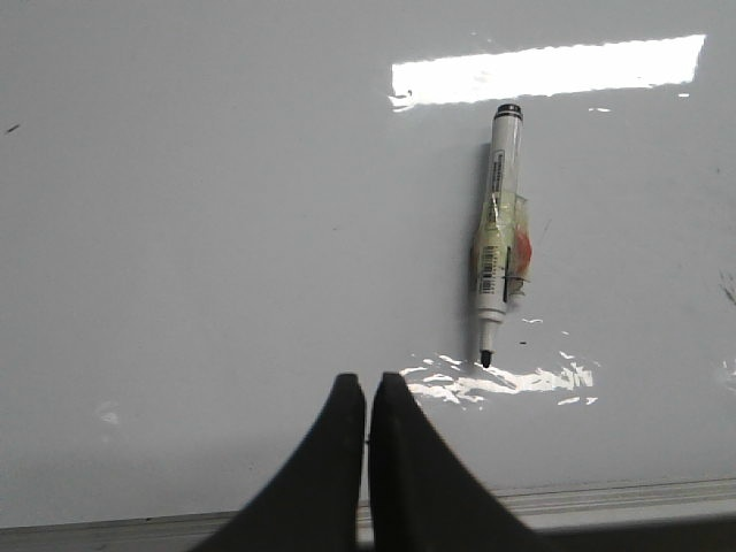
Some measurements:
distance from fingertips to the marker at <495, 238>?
17.2 cm in a straight line.
